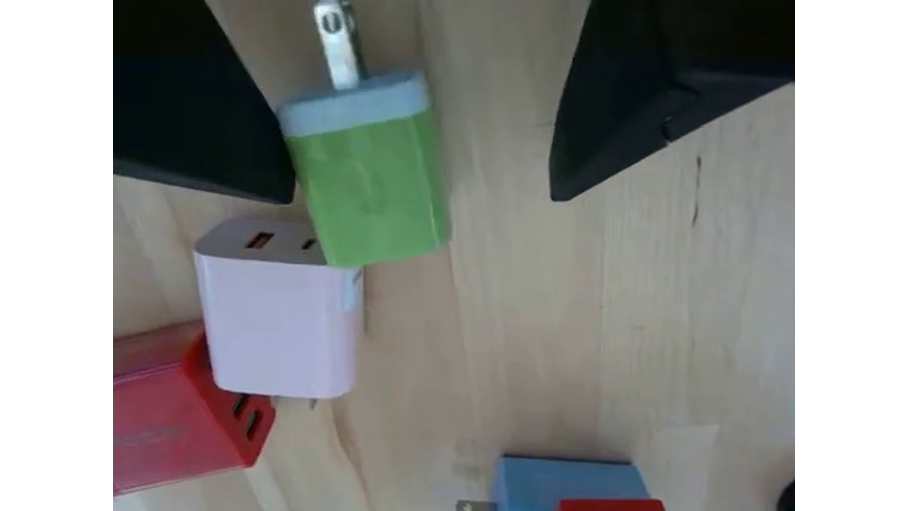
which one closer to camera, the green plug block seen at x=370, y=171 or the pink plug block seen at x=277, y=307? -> The green plug block.
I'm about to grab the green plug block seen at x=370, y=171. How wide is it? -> 0.031 meters.
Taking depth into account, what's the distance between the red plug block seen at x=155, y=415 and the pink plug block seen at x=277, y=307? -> 0.056 meters.
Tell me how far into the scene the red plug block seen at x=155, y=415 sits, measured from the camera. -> 0.136 meters.
